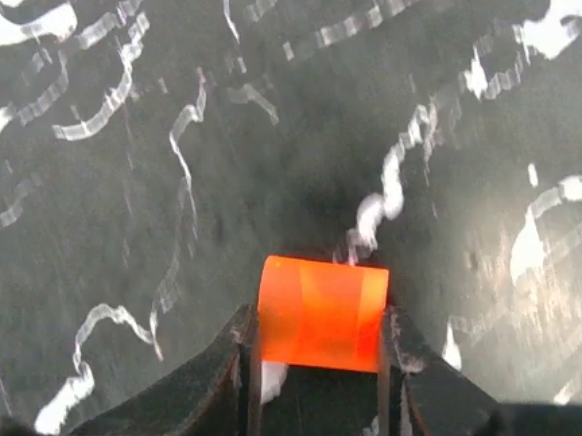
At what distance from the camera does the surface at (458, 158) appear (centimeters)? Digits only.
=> 14.7
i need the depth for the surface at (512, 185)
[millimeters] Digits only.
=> 144
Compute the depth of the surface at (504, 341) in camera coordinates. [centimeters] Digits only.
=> 14.4
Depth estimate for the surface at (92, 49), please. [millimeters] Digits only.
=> 168
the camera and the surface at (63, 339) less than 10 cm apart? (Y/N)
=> N
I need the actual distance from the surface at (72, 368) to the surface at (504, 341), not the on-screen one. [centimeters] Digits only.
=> 11.9
